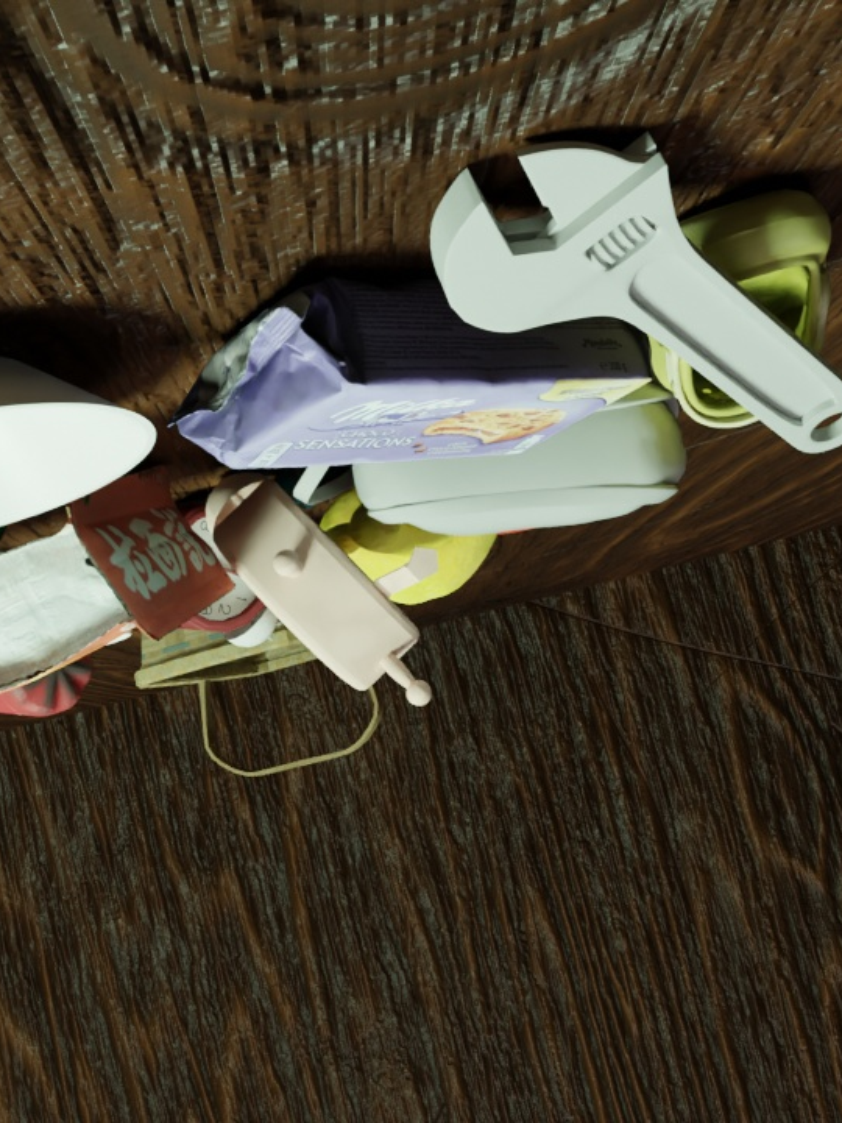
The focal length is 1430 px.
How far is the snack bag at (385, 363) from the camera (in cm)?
61.3
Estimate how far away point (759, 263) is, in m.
0.61
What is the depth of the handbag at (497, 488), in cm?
82.4
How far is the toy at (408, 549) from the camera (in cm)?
98.3
